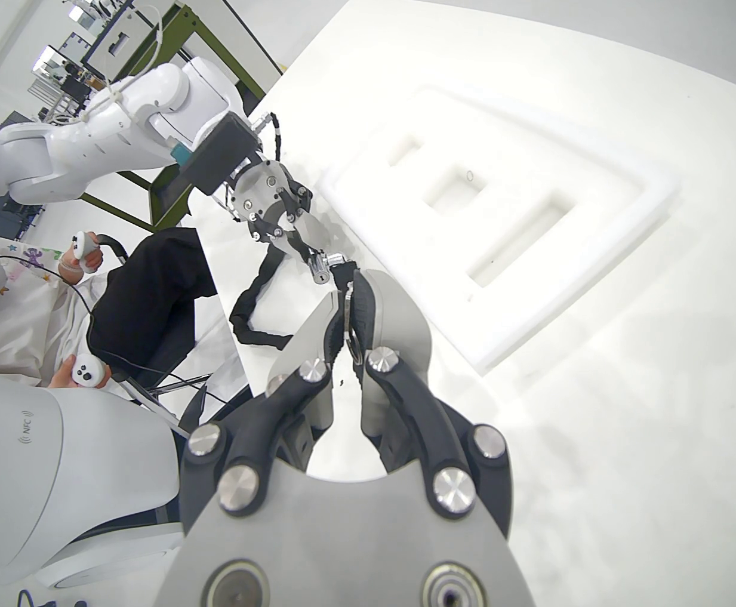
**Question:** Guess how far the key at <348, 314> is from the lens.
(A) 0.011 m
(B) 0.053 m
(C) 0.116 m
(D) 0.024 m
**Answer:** (C)

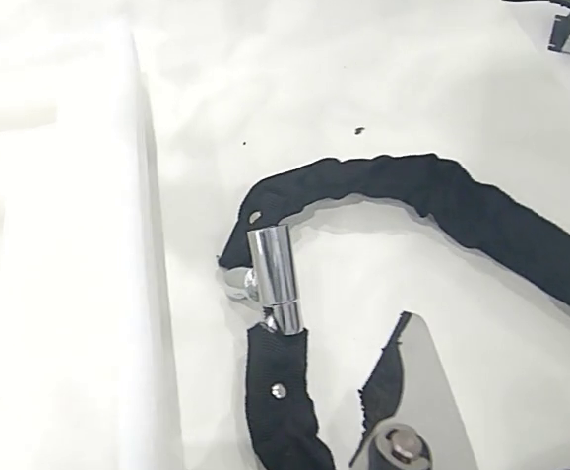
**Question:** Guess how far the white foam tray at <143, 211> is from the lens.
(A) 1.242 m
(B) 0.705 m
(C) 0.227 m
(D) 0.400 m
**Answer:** (C)

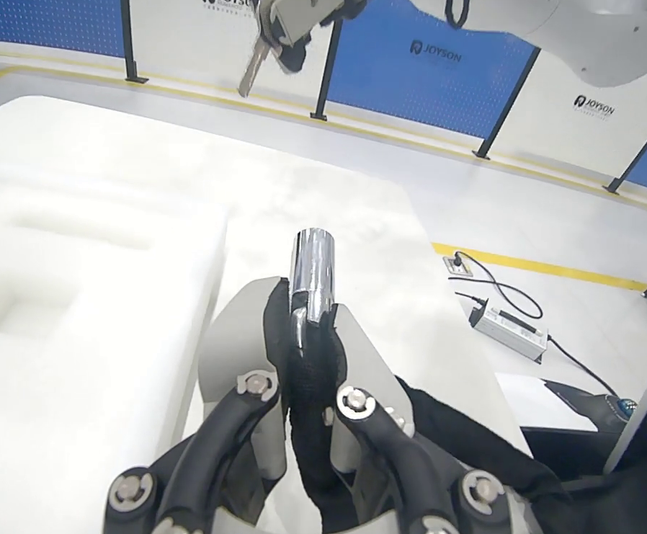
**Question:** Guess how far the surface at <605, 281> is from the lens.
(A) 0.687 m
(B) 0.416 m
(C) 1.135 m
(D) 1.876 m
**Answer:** (D)

